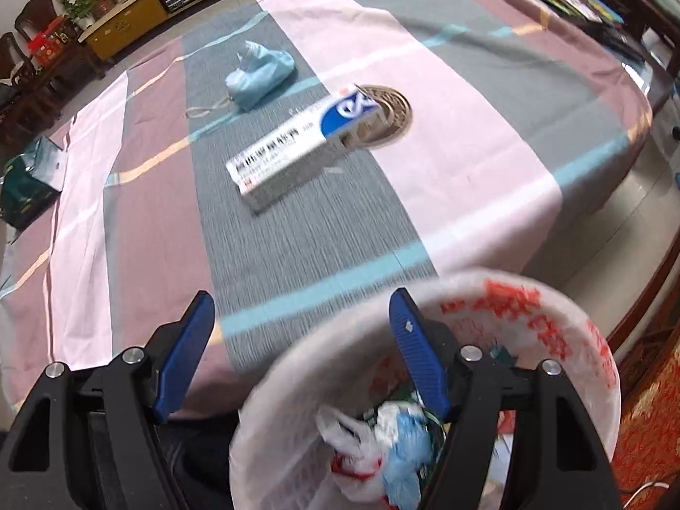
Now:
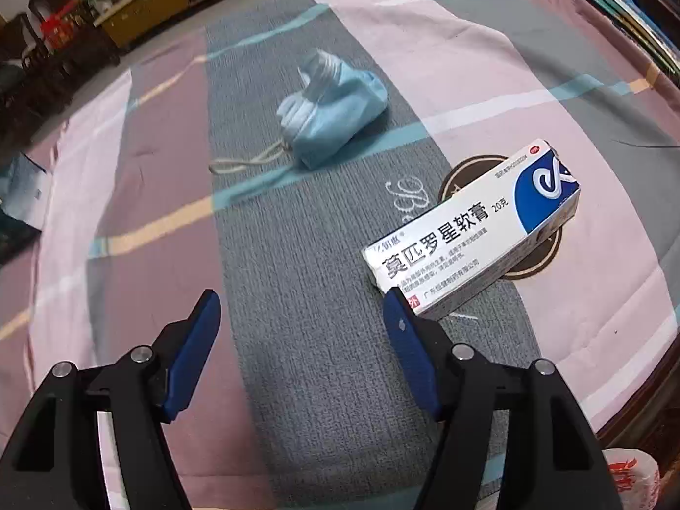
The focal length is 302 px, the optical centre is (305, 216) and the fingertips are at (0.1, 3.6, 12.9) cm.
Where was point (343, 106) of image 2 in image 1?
[262, 70]
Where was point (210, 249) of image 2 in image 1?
[187, 163]
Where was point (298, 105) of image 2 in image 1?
[237, 74]
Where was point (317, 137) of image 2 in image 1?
[246, 90]
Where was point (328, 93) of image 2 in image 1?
[253, 64]
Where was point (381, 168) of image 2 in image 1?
[287, 103]
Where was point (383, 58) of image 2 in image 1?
[300, 42]
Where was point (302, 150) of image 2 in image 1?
[239, 99]
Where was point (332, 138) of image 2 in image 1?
[255, 89]
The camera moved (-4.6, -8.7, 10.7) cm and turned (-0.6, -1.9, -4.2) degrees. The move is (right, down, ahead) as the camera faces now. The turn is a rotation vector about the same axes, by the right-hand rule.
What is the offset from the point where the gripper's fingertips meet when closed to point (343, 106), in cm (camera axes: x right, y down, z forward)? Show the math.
Match in image 1: (262, 70)
Lens distortion: too large to triangulate
Estimated depth ≈ 17.2 cm
Right of the camera ≈ 2.3 cm
Down from the camera ≈ -6.6 cm
Offset = (right, down, depth) - fingertips = (2.3, -6.6, 17.2) - (0.1, 3.6, 12.9) = (2.2, -10.2, 4.3) cm
Would closing now pinch that exact spot? no
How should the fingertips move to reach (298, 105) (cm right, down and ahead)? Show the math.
Match in image 1: (237, 74)
Lens distortion: too large to triangulate
Estimated depth ≈ 17.7 cm
Right of the camera ≈ -0.4 cm
Down from the camera ≈ -6.8 cm
Offset = (right, down, depth) - fingertips = (-0.4, -6.8, 17.7) - (0.1, 3.6, 12.9) = (-0.5, -10.4, 4.8) cm
Would closing now pinch that exact spot? no
